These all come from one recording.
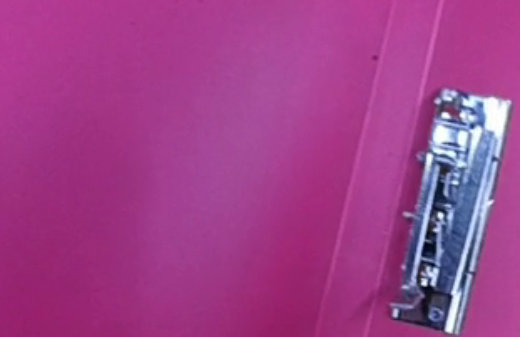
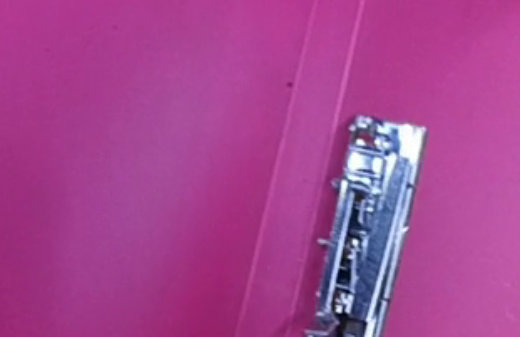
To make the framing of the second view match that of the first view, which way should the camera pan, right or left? left
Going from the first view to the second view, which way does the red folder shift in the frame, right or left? left
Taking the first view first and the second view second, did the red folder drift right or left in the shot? left
